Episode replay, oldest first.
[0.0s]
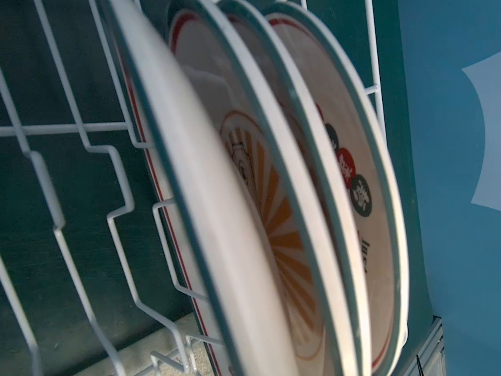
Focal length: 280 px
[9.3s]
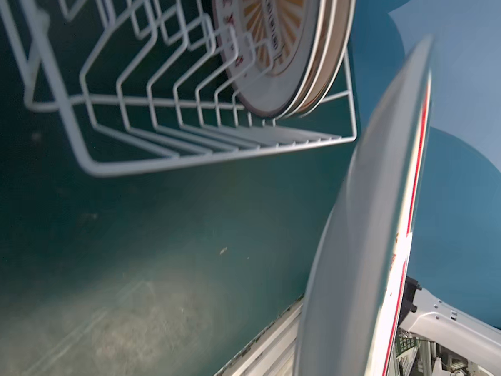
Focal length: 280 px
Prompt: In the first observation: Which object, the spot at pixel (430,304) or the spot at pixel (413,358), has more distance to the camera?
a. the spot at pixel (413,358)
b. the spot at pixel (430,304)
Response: b

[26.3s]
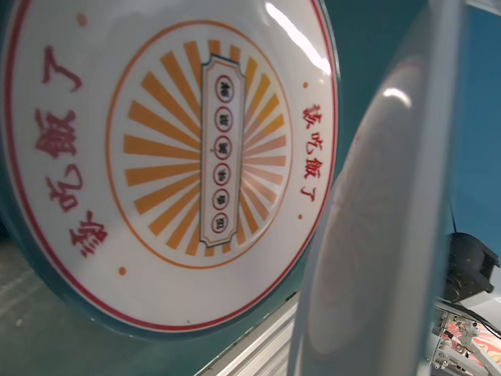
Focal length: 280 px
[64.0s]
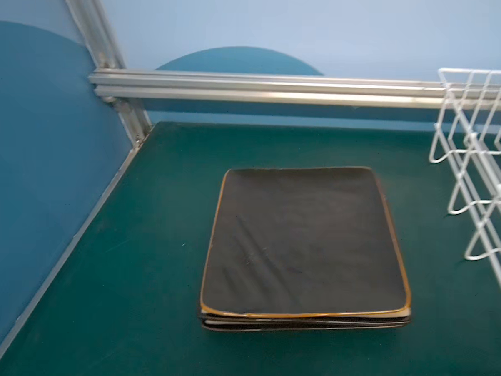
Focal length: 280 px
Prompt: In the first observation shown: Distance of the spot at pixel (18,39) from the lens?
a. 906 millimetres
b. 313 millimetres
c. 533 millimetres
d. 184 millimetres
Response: d

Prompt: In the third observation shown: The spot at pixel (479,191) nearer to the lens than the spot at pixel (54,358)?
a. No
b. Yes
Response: a

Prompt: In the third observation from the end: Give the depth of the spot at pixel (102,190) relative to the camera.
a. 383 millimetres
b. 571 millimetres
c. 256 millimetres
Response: c

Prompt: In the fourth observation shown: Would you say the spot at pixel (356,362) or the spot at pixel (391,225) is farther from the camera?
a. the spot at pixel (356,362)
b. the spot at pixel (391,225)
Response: b

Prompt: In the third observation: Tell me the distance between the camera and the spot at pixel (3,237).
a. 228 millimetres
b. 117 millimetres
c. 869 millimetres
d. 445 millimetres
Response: b

